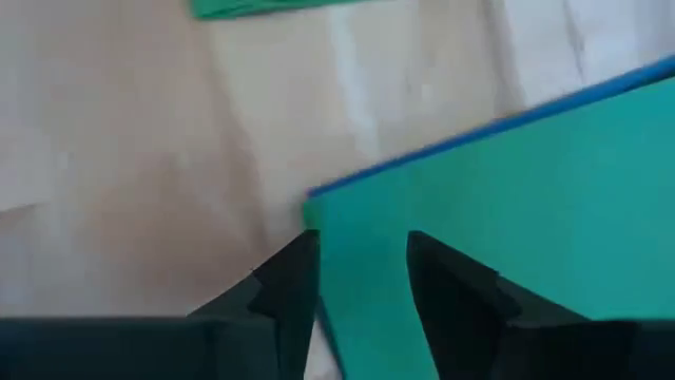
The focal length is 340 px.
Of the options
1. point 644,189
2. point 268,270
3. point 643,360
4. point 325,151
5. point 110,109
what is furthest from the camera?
point 644,189

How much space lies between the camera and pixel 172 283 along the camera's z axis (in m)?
0.102

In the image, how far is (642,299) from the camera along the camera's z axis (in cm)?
17.4

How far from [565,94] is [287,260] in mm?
164

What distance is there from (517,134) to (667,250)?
11.4cm

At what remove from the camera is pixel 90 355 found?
0.034 meters

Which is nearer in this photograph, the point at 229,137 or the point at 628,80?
the point at 229,137

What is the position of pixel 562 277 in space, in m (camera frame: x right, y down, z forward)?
(0.105, 0.040, 0.157)

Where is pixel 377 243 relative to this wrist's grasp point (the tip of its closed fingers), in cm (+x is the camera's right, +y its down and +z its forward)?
(0.5, 0.0, 1.6)

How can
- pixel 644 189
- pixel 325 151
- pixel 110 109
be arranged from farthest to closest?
pixel 644 189 > pixel 325 151 > pixel 110 109

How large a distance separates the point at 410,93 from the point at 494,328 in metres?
0.096

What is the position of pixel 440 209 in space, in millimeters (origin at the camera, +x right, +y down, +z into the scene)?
(41, 7, 135)

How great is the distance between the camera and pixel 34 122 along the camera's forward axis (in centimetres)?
9.1

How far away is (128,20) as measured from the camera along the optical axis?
99 millimetres

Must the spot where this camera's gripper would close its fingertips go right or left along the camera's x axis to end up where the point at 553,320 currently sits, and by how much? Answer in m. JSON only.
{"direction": "right", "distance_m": 0.026}

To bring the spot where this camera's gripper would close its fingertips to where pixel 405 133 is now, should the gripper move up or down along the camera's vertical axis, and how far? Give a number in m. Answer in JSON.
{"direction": "up", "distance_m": 0.041}

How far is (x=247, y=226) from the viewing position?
11.0 cm

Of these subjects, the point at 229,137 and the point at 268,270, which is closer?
the point at 268,270

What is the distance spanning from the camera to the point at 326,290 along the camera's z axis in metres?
0.118

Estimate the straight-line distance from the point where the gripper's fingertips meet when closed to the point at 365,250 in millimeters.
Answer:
14

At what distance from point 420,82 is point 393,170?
0.124ft

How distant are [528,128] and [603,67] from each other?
7.2cm

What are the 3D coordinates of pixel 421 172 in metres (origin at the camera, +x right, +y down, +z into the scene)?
(0.033, -0.007, 0.132)

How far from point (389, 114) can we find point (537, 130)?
0.238ft

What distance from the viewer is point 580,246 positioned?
0.161 meters

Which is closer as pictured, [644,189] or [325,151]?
[325,151]

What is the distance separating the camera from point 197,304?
10.5cm
